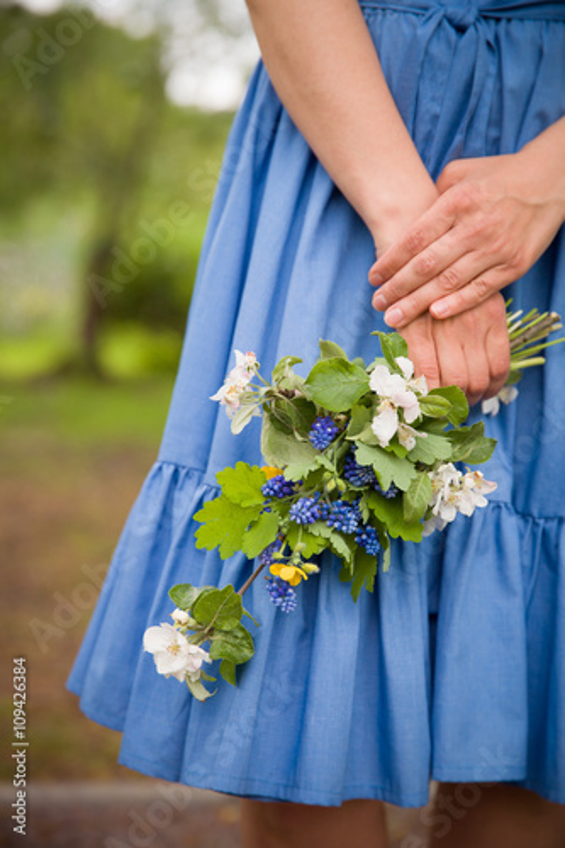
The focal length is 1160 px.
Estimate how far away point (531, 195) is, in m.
0.84
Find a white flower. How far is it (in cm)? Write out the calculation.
Location: (396, 399)
Opposite edges: (385, 446), (402, 357)
Size in the image = √((402 - 385)² + (446 - 357)²) = 91 px
Physical size ≈ 6.0 cm
Depth = focal length × physical size / size in the image = 1160 × 6.0 / 91 = 76.5 cm
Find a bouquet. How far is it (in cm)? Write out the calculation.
Location: (328, 484)
Opposite edges: (148, 650), (535, 311)
Size in the image = √((535 - 148)² + (650 - 311)²) = 514 px
Physical size ≈ 35.1 cm
Depth = focal length × physical size / size in the image = 1160 × 35.1 / 514 = 79.2 cm
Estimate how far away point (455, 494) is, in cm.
79.7
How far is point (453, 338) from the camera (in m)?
0.84
